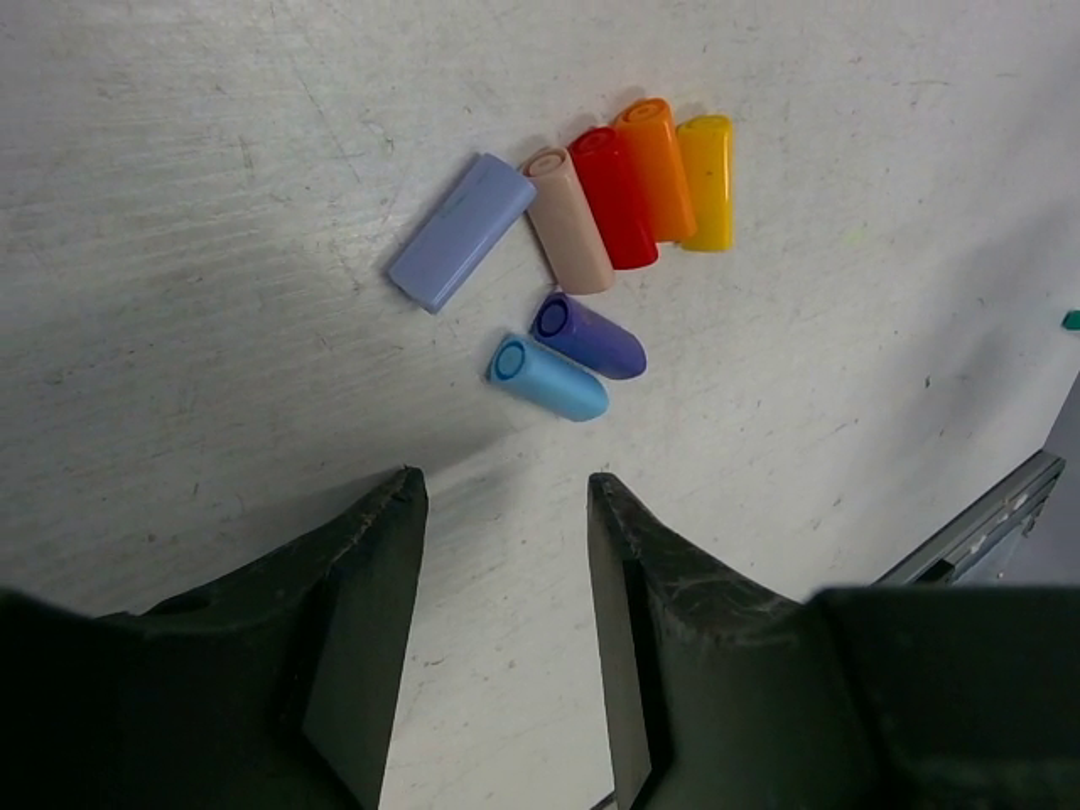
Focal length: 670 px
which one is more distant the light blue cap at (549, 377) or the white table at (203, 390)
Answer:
The light blue cap, by depth.
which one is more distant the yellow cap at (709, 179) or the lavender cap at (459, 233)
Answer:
The yellow cap, by depth.
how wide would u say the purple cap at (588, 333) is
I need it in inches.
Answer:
0.5 in wide.
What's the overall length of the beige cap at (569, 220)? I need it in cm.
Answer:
3.1 cm.
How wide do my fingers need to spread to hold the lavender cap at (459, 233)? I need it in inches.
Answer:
It's about 0.5 in across.
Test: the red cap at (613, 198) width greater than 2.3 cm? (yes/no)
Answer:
no
